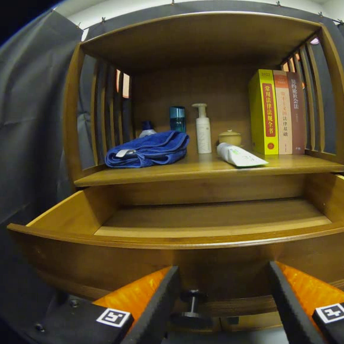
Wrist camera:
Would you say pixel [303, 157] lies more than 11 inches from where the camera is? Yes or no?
yes

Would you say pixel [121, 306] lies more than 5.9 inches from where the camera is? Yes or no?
no

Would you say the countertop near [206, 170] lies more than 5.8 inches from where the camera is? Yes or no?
yes

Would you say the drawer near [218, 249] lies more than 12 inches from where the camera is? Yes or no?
no

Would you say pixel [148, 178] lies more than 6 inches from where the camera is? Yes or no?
yes

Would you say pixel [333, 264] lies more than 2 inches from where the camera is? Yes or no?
yes

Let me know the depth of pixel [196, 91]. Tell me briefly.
26.2 inches or so.

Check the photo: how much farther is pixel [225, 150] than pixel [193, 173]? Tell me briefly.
2.4 inches behind.

